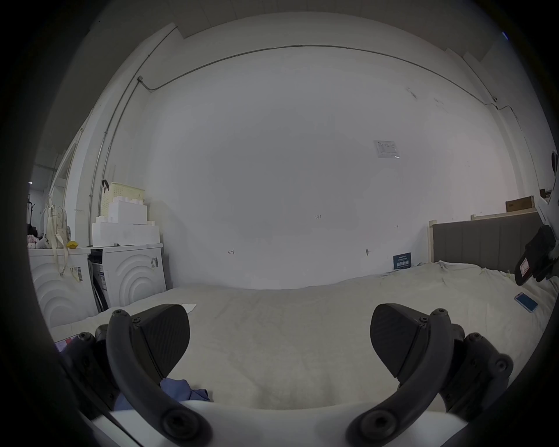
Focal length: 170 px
The depth of pixel (146,255) is nine hundred twenty-three millimetres.
The depth of pixel (166,320) is sixty-three millimetres.
The depth of pixel (233,146) is one thousand two hundred twelve millimetres.
The depth of pixel (237,158) is one thousand two hundred one millimetres.
The depth of pixel (181,330) is seventy-two millimetres.
The depth of pixel (380,95) is one thousand one hundred two millimetres.
